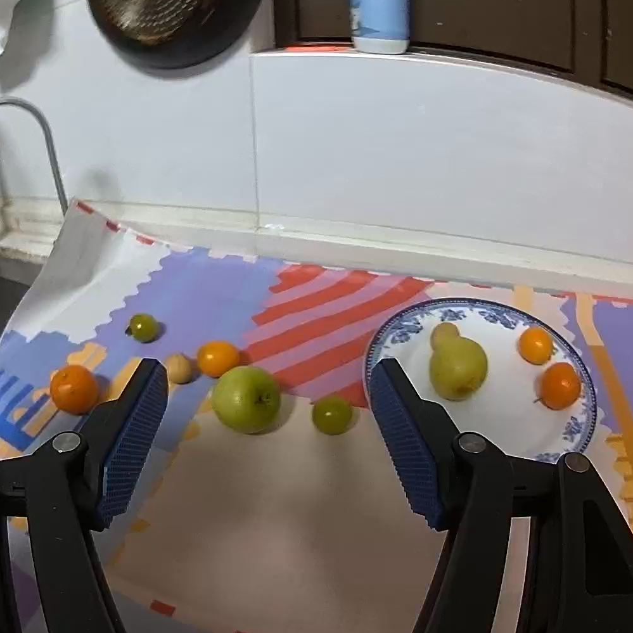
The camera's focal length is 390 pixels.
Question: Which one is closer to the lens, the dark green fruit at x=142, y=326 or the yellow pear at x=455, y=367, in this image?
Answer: yellow pear

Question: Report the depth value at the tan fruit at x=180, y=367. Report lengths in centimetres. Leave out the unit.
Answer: 30.5

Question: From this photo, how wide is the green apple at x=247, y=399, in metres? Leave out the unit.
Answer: 0.050

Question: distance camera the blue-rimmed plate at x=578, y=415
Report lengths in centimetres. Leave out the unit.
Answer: 22.7

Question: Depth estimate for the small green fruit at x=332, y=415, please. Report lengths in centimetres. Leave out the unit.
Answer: 25.5

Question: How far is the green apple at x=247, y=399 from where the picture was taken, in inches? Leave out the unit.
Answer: 9.9

